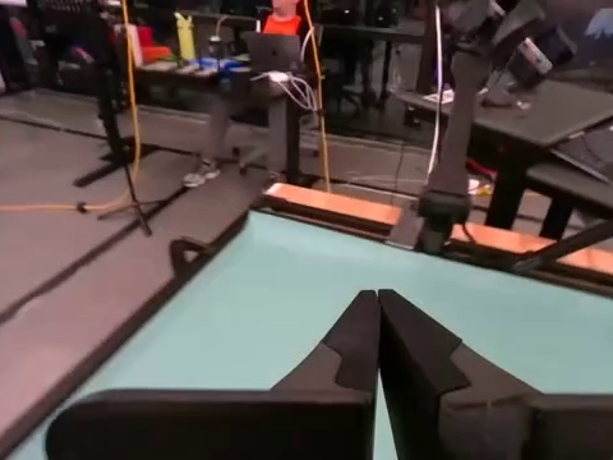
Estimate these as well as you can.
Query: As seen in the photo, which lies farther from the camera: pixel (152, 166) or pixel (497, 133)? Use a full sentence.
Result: Ranking pixel (152, 166) and pixel (497, 133) by depth, the farther comes out as pixel (152, 166).
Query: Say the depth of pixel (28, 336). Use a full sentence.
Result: The distance between the lens and pixel (28, 336) is 1.74 meters.
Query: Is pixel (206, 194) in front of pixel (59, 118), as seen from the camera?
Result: Yes
